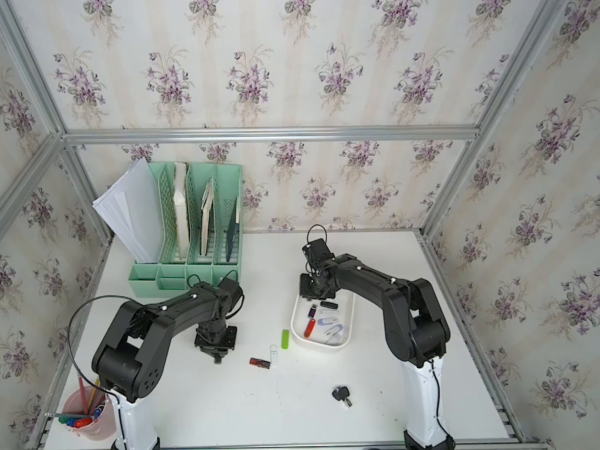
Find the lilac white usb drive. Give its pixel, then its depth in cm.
(338, 329), 97.1 cm
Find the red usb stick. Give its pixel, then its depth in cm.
(308, 332), 96.2 cm
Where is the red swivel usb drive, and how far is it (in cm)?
(263, 363), 90.5 cm
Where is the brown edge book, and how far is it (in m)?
(206, 211), 1.000 m
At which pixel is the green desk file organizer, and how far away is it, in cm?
(200, 213), 101.3 cm
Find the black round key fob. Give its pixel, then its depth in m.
(341, 393), 0.830 m
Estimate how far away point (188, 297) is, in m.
0.644
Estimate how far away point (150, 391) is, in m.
0.532
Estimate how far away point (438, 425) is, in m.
0.632
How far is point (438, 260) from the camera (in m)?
1.216
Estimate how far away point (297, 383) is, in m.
0.883
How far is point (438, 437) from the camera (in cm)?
64.4
